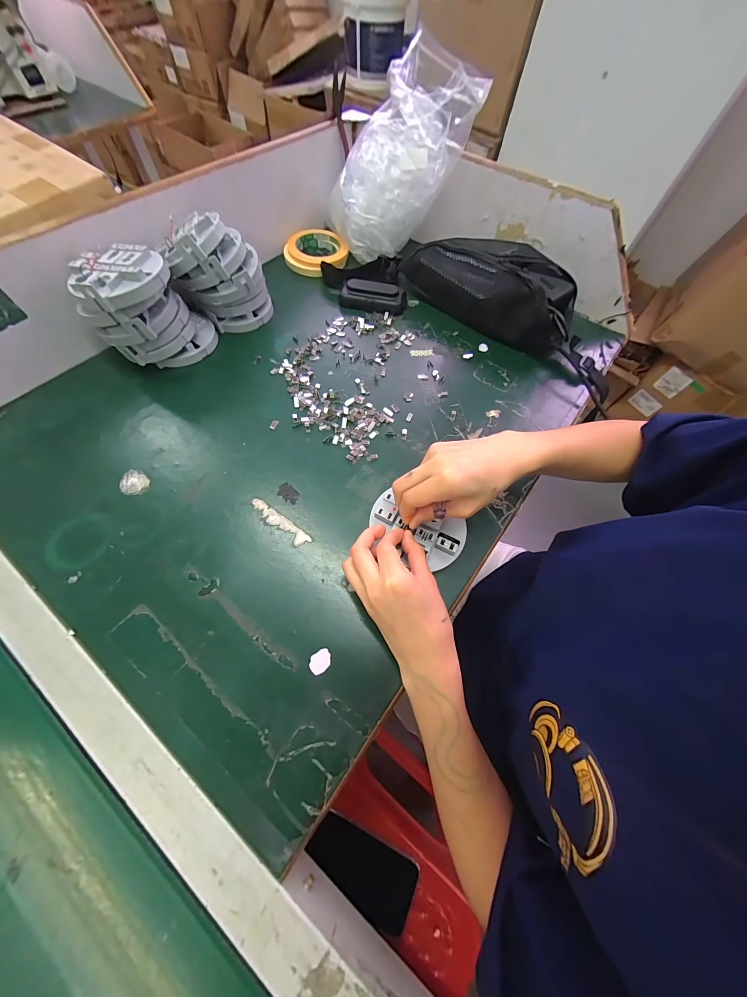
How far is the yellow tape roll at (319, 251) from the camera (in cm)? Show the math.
Opposite edges: (282, 252), (349, 252)
True size ≈ 11.9 cm
Size in pixels = 349 − 282 = 67 px
Focal length ≈ 320 px
Depth = focal length × true size / size in pixels = 320 × 11.9 / 67 = 56.8 cm
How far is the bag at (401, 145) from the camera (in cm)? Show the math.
Opposite edges: (454, 56), (358, 261)
True size ≈ 36.0 cm
Size in pixels = √((454 − 358)² + (261 − 56)²) = 226 px
Depth = focal length × true size / size in pixels = 320 × 36.0 / 226 = 51.0 cm
